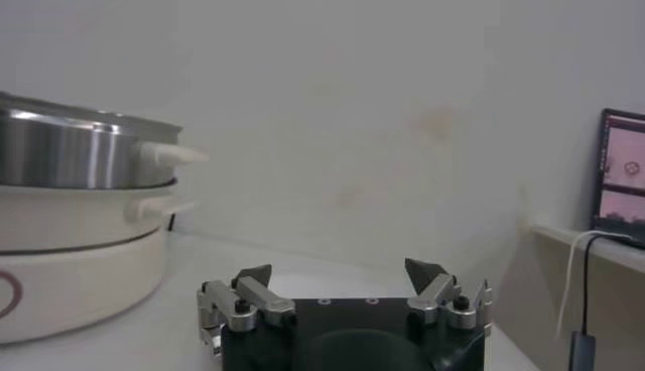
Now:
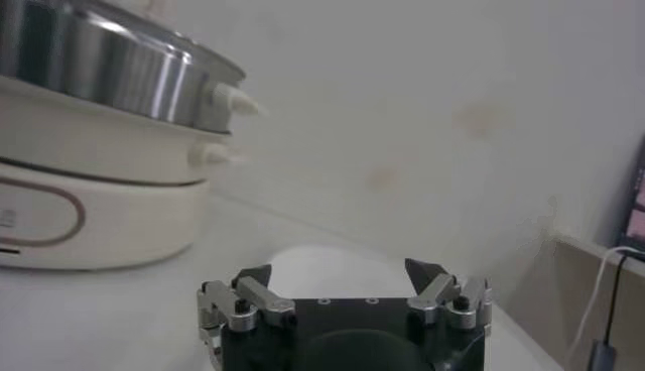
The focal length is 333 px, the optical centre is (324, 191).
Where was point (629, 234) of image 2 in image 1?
[602, 215]
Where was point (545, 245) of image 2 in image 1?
[523, 238]
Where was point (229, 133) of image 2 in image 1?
[173, 182]
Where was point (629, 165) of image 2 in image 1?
[591, 148]
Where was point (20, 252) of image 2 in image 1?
out of view
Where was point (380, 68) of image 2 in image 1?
[332, 92]
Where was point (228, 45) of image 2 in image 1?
[187, 93]
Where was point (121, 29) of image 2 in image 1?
[43, 117]
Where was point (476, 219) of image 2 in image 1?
[449, 222]
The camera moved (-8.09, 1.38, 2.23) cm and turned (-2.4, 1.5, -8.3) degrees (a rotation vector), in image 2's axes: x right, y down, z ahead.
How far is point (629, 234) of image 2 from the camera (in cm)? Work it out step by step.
Match in image 1: (602, 215)
Lens distortion: small
With the camera's turn undone = (602, 215) rotated by (2.4, -1.5, 8.3) degrees = (581, 239)
Disparity in x = 581 − 629 = -48 px
Pixels from centre = 581 − 324 = 257 px
Depth = (focal length × move right − pixels from centre × move ahead) ÷ disparity = (333 × (-8.09) − 257 × 2.23) ÷ (-48) = (-2693.97 − 573.11) ÷ (-48) = -3267.08 ÷ (-48) = 68.1 cm
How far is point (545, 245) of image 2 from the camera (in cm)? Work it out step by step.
Match in image 1: (523, 238)
Lens distortion: small
With the camera's turn undone = (523, 238) rotated by (2.4, -1.5, 8.3) degrees = (502, 250)
Disparity in x = 502 − 545 = -43 px
Pixels from centre = 502 − 324 = 178 px
Depth = (focal length × move right − pixels from centre × move ahead) ÷ disparity = (333 × (-8.09) − 178 × 2.23) ÷ (-43) = (-2693.97 − 396.94) ÷ (-43) = -3090.91 ÷ (-43) = 71.9 cm
